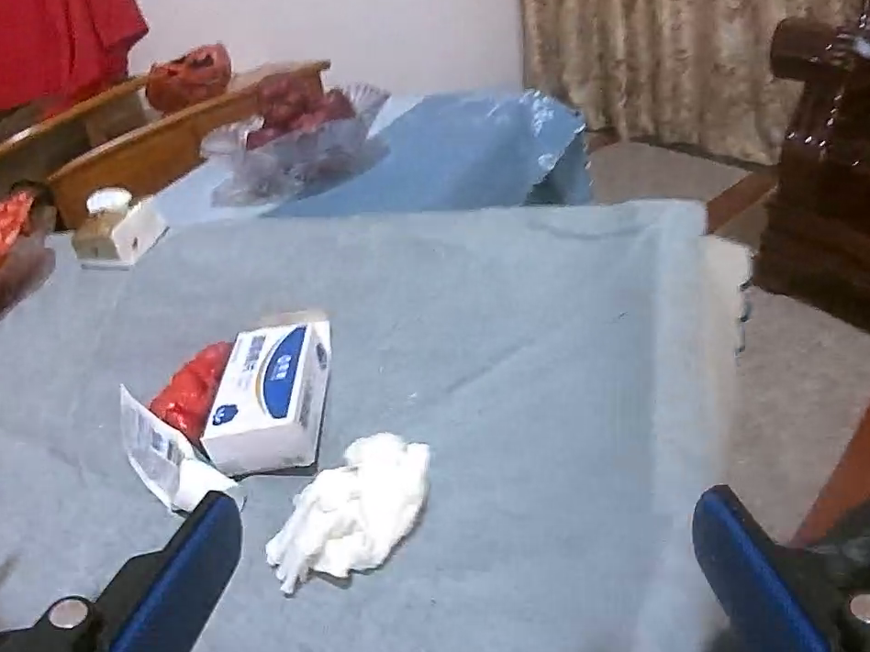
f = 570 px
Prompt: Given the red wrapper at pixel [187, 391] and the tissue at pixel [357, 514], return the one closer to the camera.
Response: the tissue

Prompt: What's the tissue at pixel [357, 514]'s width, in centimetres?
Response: 4.7 centimetres

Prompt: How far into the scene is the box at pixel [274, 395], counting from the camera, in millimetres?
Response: 292 millimetres

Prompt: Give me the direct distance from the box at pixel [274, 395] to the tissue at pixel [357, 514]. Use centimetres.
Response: 9.6 centimetres

